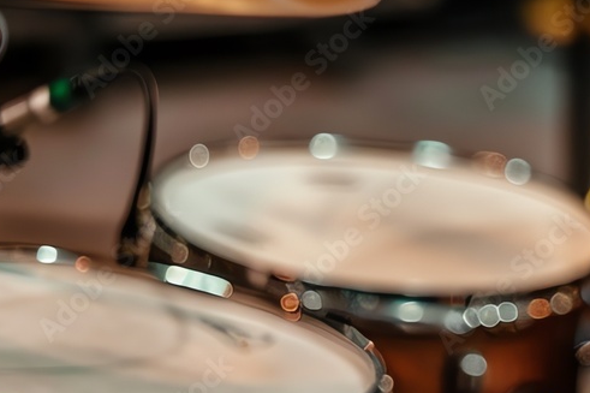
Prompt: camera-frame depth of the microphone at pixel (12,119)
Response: Roughly 1.64 m.

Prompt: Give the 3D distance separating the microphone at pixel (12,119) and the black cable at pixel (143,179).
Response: approx 0.33 m

